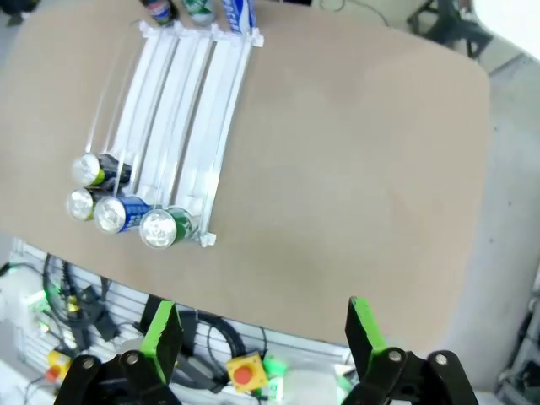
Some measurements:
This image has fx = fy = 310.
Question: Give me the depth of the red stop button at (245, 371). Give it in cm. Return JSON.
Answer: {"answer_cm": 58.6}

Question: what's the real distance the red stop button at (245, 371) to the surface at (235, 35)
Give it in cm. Return JSON.
Answer: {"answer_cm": 66.3}

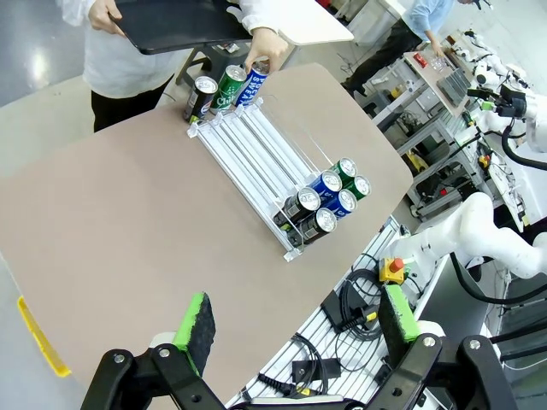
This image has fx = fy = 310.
Question: Give me the depth of the blue can at (254, 81). Give it in cm. Return JSON.
Answer: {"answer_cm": 72.9}

Question: what's the real distance the rack at (257, 148) to the desk at (129, 214)
Give it in cm. Return JSON.
Answer: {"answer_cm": 35.9}

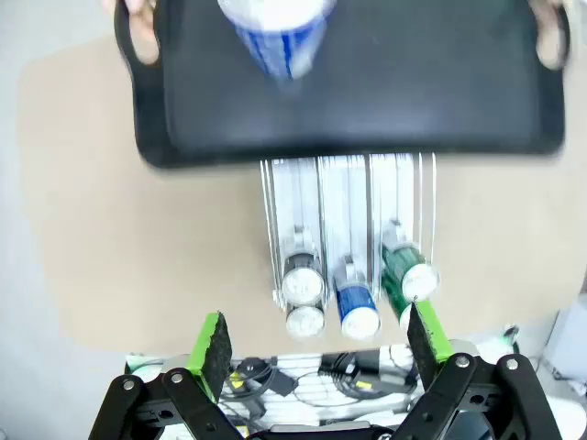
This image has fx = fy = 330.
Question: Give me the depth of the surface at (400, 413). Give it in cm. Return JSON.
Answer: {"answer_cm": 79.8}

Question: what's the real distance the surface at (211, 270) to the surface at (26, 140)
Give it in cm. Return JSON.
Answer: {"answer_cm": 44.8}

